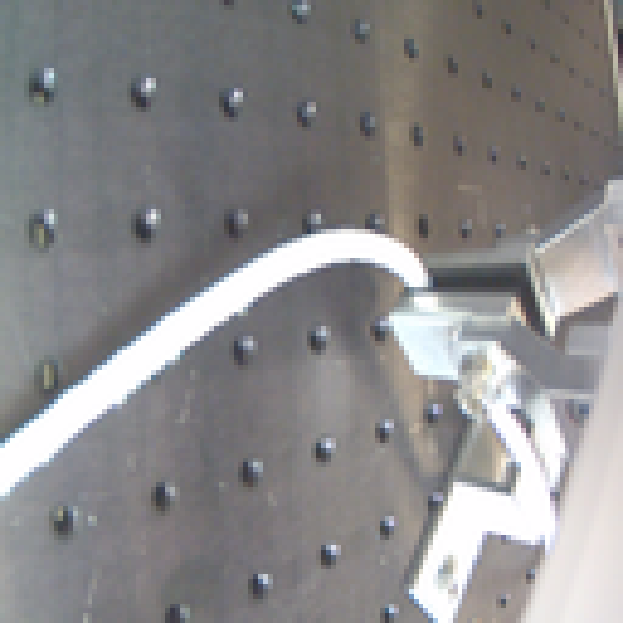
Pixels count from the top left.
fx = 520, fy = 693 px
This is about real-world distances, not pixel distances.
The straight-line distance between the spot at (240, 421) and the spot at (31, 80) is 8.1 centimetres.
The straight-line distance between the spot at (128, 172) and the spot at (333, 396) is 7.5 centimetres.
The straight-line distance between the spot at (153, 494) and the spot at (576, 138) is 26.2 centimetres.
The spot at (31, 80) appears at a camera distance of 10.2 centimetres.
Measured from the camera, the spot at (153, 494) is 11.8 centimetres away.
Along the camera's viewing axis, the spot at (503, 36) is 21.7 centimetres out.
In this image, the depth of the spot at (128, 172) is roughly 11.6 centimetres.
